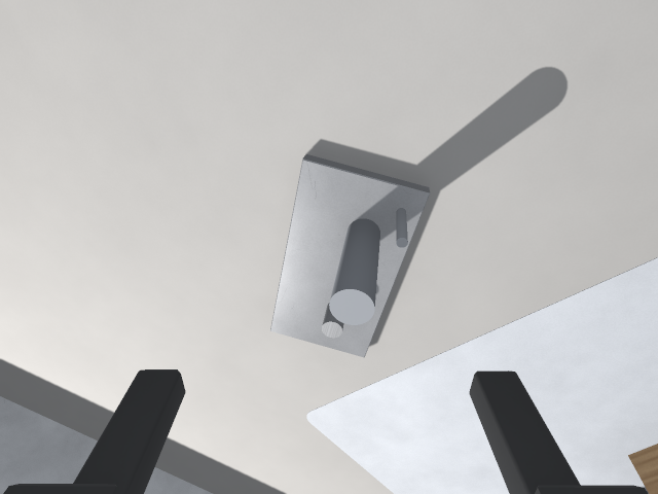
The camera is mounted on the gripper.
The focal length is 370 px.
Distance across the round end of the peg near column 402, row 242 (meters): 0.005
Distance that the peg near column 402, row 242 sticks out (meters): 0.030
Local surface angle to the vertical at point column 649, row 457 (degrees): 0
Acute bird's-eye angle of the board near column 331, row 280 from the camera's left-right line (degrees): 77
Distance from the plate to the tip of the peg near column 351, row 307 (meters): 0.059
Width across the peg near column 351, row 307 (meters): 0.017
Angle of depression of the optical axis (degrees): 59
